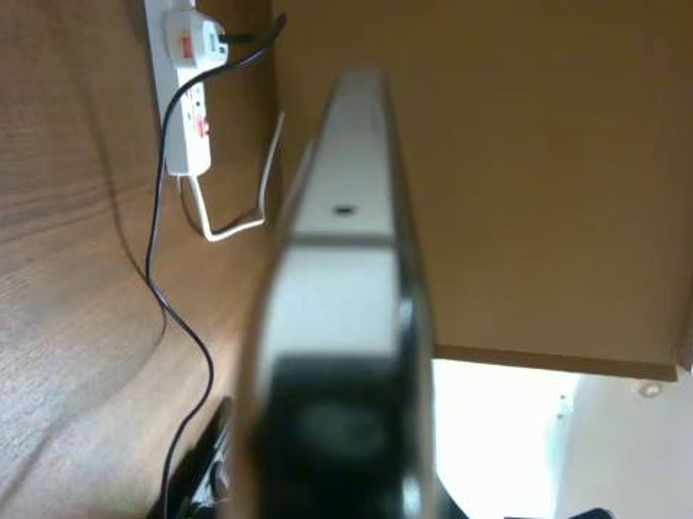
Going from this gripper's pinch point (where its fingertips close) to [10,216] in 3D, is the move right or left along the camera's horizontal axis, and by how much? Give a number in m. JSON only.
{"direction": "left", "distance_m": 0.212}

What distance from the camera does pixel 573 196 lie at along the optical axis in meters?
0.782

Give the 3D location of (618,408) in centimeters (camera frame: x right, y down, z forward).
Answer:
(150.8, 82.8, 251.6)

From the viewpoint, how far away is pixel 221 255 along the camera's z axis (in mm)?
619

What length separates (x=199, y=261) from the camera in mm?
558

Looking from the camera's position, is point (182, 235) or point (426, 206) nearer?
point (182, 235)

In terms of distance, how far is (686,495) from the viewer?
2603 mm

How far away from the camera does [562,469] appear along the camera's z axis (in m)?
2.684

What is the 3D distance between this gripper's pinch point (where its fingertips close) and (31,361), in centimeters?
30.8

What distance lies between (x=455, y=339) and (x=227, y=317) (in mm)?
467

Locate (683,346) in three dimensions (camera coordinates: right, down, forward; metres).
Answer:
(0.621, 0.161, 0.830)

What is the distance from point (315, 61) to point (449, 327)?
1.791 feet

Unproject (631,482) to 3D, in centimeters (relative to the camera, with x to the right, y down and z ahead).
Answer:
(166.3, 130.2, 263.8)

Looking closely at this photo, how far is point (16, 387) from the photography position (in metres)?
0.306

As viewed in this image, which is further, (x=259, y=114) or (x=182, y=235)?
(x=259, y=114)

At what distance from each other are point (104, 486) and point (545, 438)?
2.744m

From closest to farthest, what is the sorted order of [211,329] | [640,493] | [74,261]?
1. [74,261]
2. [211,329]
3. [640,493]

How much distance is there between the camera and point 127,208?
1.365 ft

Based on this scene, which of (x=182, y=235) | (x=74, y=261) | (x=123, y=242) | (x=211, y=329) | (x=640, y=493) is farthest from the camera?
(x=640, y=493)

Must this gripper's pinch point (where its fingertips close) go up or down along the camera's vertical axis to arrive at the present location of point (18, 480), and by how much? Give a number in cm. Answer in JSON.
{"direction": "down", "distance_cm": 10.9}

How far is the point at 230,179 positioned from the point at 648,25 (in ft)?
2.209

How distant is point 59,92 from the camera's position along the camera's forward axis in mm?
336

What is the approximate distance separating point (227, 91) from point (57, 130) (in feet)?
1.043

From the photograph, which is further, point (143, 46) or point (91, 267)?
point (143, 46)

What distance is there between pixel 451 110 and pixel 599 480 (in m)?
2.780

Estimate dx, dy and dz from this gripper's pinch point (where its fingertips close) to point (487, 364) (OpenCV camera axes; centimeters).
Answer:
(27.1, 17.0, 80.5)

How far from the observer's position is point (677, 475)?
2.576 meters
